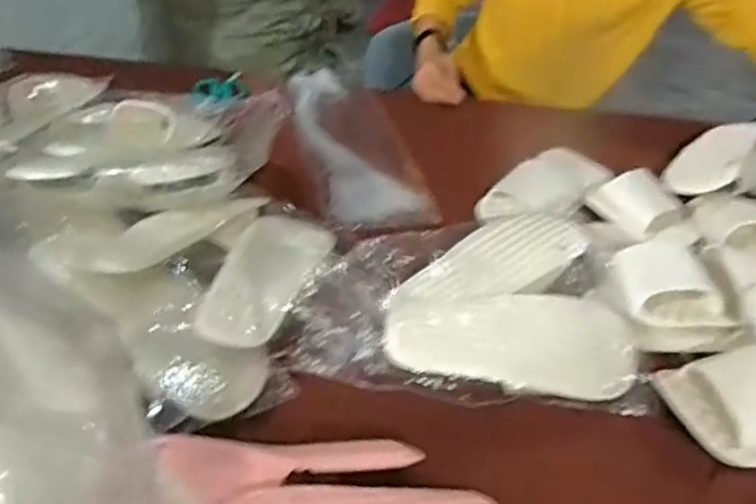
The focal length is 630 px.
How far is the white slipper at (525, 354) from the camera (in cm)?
59.7
